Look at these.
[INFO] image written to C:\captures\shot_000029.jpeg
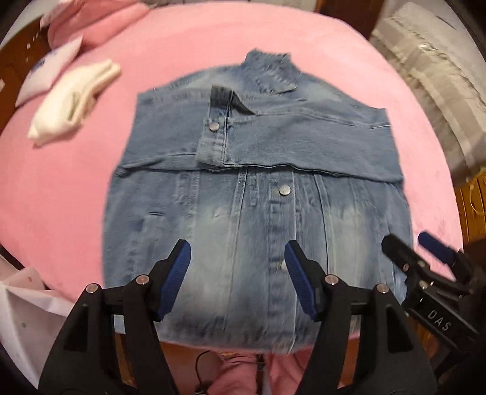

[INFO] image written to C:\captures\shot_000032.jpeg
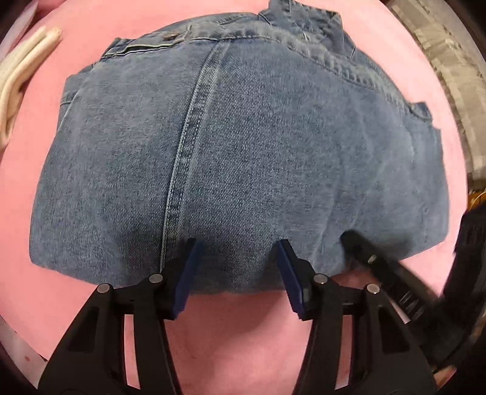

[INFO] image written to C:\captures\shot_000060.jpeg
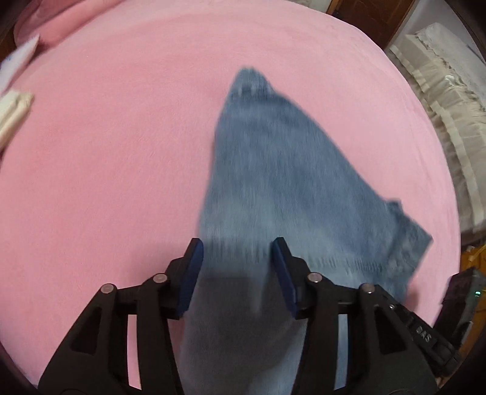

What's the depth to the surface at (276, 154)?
The camera is 166 millimeters from the surface at (276, 154).
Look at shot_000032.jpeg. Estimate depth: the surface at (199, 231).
Roughly 110 millimeters from the viewpoint.
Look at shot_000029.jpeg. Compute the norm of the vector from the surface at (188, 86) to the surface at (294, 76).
Just about 284 millimeters.
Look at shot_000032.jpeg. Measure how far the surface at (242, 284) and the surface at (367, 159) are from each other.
approx 154 millimeters
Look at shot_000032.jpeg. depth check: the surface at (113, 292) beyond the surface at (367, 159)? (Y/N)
N.
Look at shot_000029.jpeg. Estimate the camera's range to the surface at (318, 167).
Roughly 308 millimeters.
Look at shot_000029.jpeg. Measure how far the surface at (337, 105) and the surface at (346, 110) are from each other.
Around 25 millimeters.
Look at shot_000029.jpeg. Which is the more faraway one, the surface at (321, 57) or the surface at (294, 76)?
The surface at (321, 57) is the more distant one.
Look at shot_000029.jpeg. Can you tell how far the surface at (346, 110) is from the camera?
The depth is 376 millimeters.
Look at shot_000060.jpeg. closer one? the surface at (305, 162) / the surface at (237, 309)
The surface at (237, 309) is the nearer one.
